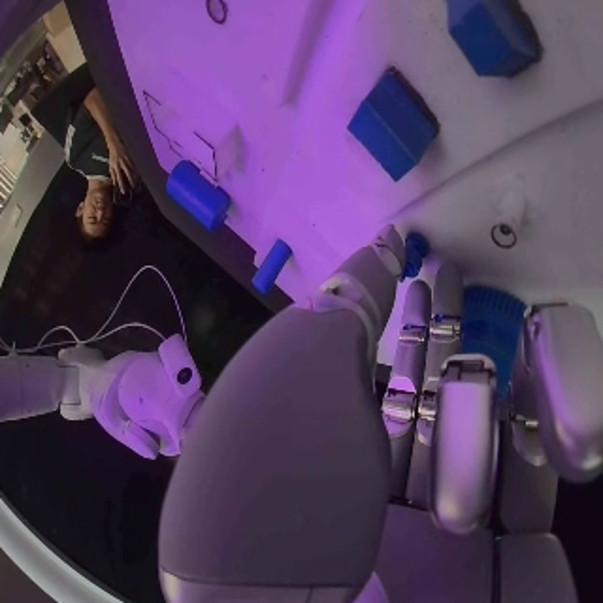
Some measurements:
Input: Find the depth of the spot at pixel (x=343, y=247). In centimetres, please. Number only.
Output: 17.5
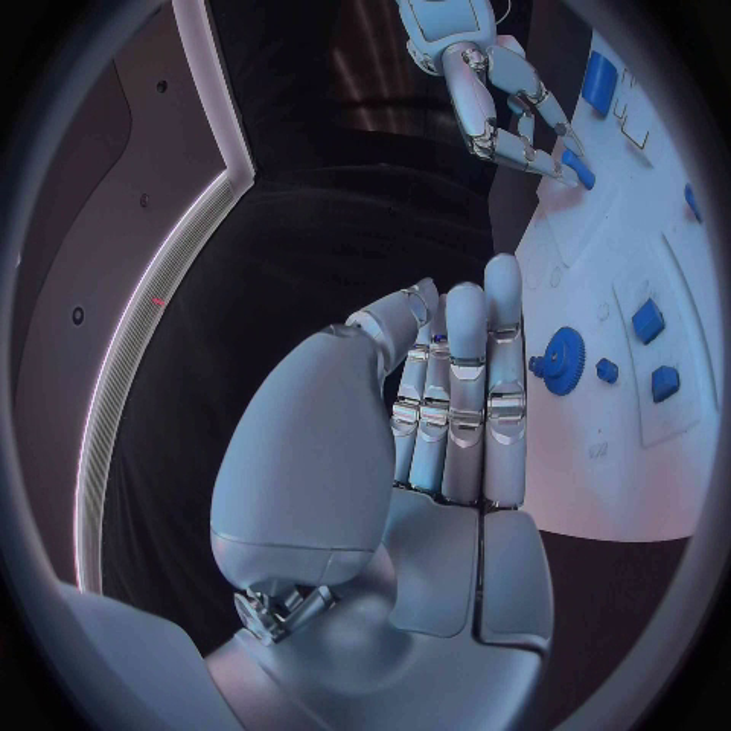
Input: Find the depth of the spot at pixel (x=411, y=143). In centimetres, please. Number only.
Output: 75.2
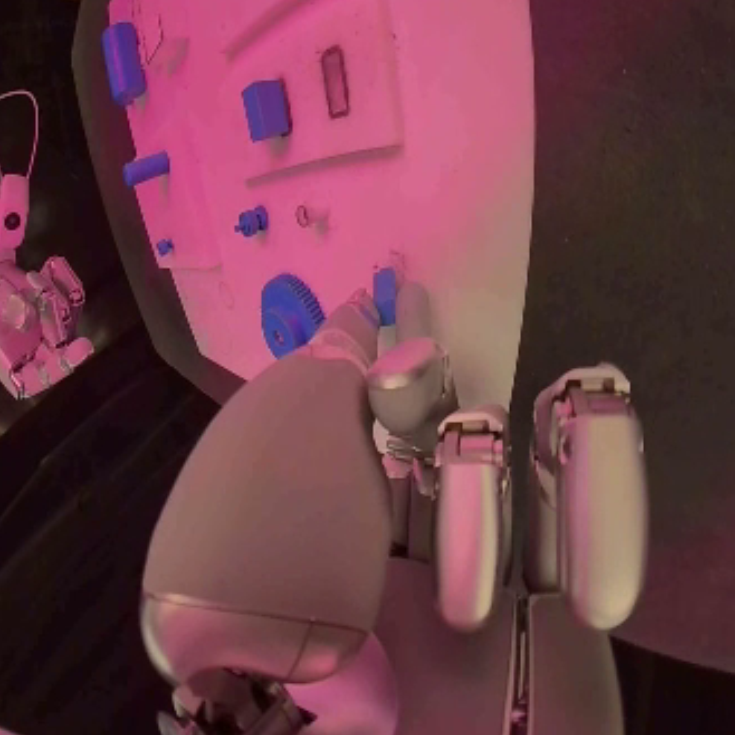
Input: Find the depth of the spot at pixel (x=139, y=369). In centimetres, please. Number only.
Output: 83.9
